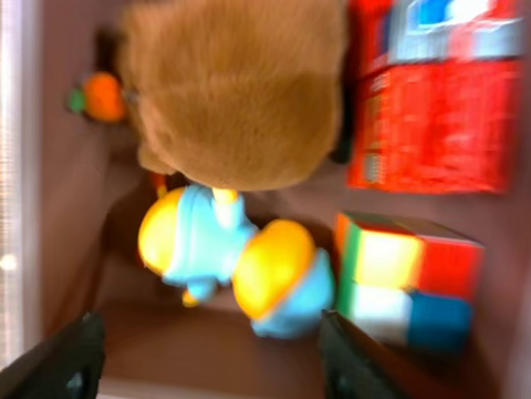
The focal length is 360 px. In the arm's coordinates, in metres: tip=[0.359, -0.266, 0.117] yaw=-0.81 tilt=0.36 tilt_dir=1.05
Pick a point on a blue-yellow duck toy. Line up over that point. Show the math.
Blue-yellow duck toy: pixel (207, 249)
Where the gripper would land: (229, 252)
Gap right in the image ≈ -0.010 m
Gap up in the image ≈ 0.001 m
Image right, in the arm's axes = (cos(yaw), sin(yaw)) = (cos(-0.81), sin(-0.81)) = (0.689, -0.724)
Image up, in the arm's axes = (-sin(yaw), cos(yaw)) = (0.724, 0.689)
Move = gap right × image right + gap up × image up = -0.010 × (0.689, -0.724) + 0.001 × (0.724, 0.689) = (-0.006, 0.008) m
New position = tip + move = (0.359, -0.266) + (-0.006, 0.008) = (0.353, -0.258) m
Length of the move = √((-0.006)² + 0.008²) = 0.010 m
Lined up to begin with (within 0.02 m)? 0.010 < 0.02, so yes
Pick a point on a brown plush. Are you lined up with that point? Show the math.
Brown plush: pixel (229, 62)
Where the gripper would land: (229, 252)
Gap right in the image ≈ 0.002 m
Gap up in the image ≈ 0.077 m
Image right, in the arm's axes = (cos(yaw), sin(yaw)) = (cos(-0.81), sin(-0.81)) = (0.689, -0.724)
Image up, in the arm's axes = (-sin(yaw), cos(yaw)) = (0.724, 0.689)
Move = gap right × image right + gap up × image up = 0.002 × (0.689, -0.724) + 0.077 × (0.724, 0.689) = (0.057, 0.052) m
New position = tip + move = (0.359, -0.266) + (0.057, 0.052) = (0.416, -0.214) m
Length of the move = √(0.057² + 0.052²) = 0.077 m
Lined up (within 0.02 m)? 0.077 ≥ 0.02, so no
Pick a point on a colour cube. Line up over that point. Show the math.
Colour cube: pixel (410, 261)
Where the gripper would land: (229, 252)
Gap right in the image ≈ 0.079 m
Gap up in the image ≈ 0.002 m
Image right, in the arm's axes = (cos(yaw), sin(yaw)) = (cos(-0.81), sin(-0.81)) = (0.689, -0.724)
Image up, in the arm's axes = (-sin(yaw), cos(yaw)) = (0.724, 0.689)
Move = gap right × image right + gap up × image up = 0.079 × (0.689, -0.724) + 0.002 × (0.724, 0.689) = (0.056, -0.056) m
New position = tip + move = (0.359, -0.266) + (0.056, -0.056) = (0.415, -0.322) m
Length of the move = √(0.056² + (-0.056)²) = 0.079 m
Lined up to begin with (within 0.02 m)? 0.079 ≥ 0.02, so no
